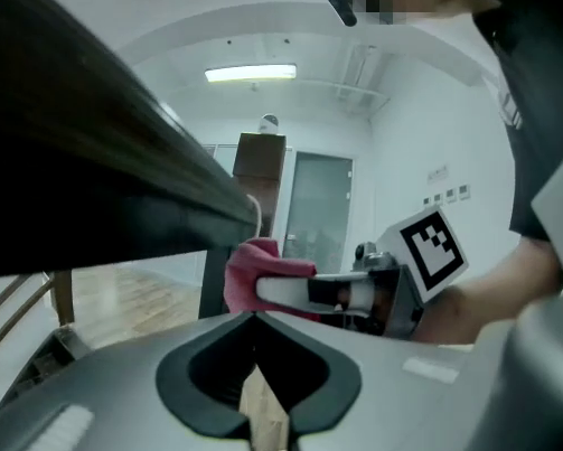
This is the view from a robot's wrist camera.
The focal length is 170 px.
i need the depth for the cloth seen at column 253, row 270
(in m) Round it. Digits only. 0.14
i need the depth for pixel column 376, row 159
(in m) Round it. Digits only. 2.13
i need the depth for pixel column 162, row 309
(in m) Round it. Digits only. 1.28
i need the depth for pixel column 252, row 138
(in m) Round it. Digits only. 0.45
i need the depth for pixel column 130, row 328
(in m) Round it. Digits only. 0.84
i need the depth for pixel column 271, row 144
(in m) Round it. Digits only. 0.44
